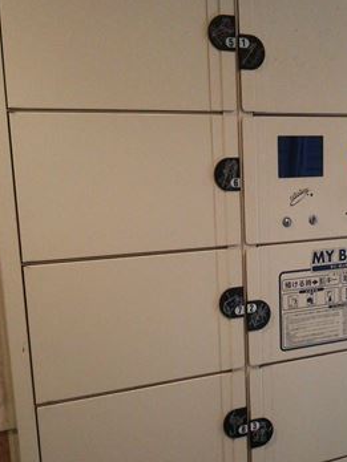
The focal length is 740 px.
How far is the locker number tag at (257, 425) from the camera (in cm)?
164.7
